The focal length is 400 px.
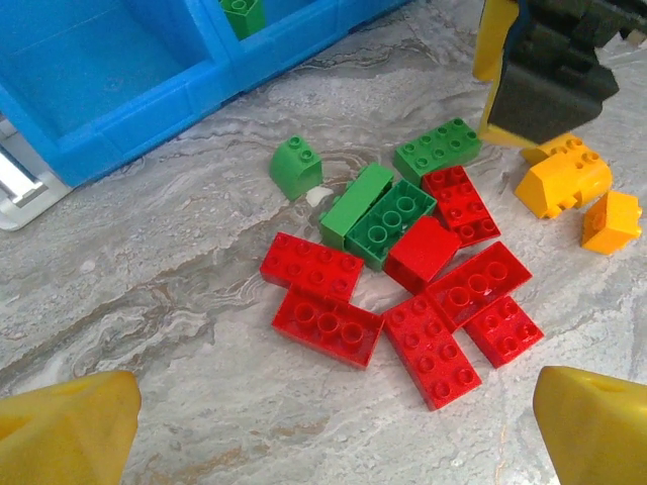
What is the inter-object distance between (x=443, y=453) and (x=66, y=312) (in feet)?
0.87

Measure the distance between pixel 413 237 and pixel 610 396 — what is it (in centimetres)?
19.0

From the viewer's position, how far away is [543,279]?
0.28m

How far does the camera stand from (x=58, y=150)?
27.2 cm

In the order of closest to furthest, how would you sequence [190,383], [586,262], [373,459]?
[373,459] → [190,383] → [586,262]

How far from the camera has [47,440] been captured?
0.216 ft

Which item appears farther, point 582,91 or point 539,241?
point 539,241

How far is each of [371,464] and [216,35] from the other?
1.021 feet

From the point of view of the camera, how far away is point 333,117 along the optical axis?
0.35 m

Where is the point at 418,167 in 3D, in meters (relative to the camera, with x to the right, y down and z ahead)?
(0.068, -0.057, 0.300)

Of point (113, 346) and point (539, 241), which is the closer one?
point (113, 346)

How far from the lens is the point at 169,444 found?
9.28 inches

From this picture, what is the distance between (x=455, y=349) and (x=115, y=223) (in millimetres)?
264

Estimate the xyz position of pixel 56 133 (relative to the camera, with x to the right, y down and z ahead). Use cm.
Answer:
(-22.3, -9.0, 32.2)

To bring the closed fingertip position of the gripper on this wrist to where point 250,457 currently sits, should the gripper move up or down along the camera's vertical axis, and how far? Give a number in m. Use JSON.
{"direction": "down", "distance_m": 0.091}

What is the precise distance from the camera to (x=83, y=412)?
2.94 inches

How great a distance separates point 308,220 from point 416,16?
269mm

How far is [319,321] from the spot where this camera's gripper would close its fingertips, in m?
0.15

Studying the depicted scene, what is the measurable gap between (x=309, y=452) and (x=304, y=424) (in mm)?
15

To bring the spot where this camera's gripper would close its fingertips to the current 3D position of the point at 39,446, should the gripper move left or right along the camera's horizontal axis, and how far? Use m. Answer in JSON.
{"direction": "left", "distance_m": 0.049}

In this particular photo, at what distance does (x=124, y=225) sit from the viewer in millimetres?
307

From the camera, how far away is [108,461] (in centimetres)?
8.3

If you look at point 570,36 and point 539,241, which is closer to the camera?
point 570,36

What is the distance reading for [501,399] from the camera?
9.50 inches

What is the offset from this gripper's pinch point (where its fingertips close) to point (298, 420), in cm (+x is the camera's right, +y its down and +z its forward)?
(-1.9, 7.3, 14.7)

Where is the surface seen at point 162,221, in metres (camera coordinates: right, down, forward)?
(-0.129, -0.017, 0.308)

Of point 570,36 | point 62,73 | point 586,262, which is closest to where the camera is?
point 570,36
